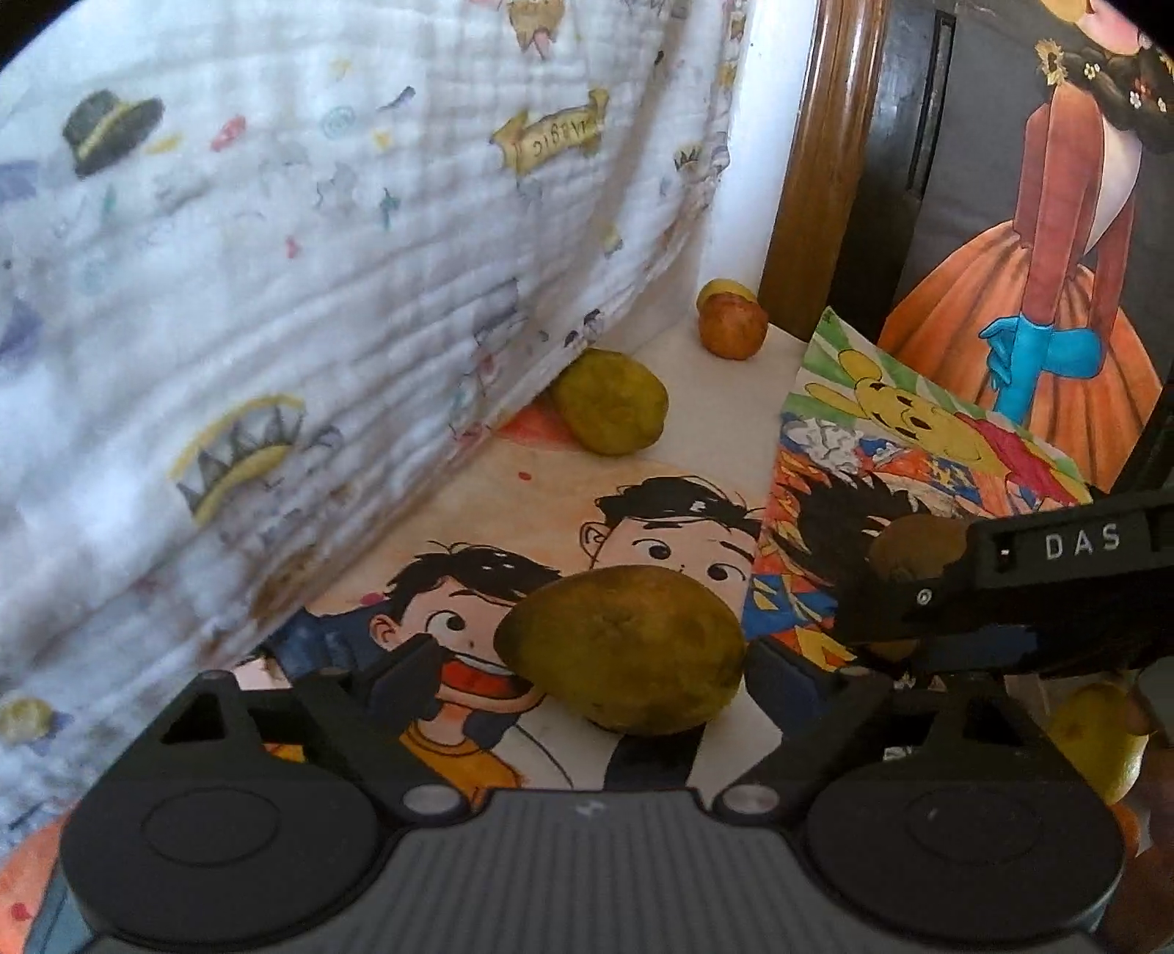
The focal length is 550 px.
[request] Could the gripper sweep through the whole right half of the photo and hit the part of the white cartoon-print cloth at (x=299, y=243)?
[reply] no
[request] If a portrait-mode effect kept the foreground crisp and blurred the background, which of the yellow-green fruit at (x=642, y=650) or the brownish fruit at (x=731, y=326) would end up sharper?
[reply] the yellow-green fruit
[request] Pulled directly away from the camera, would the brownish fruit at (x=731, y=326) lead the way ahead of the yellow-green fruit at (x=642, y=650)?
[reply] yes
[request] Want the white cartoon-print cloth at (x=299, y=243) farther from the image centre? Push it from which side, left or right?
[reply] right
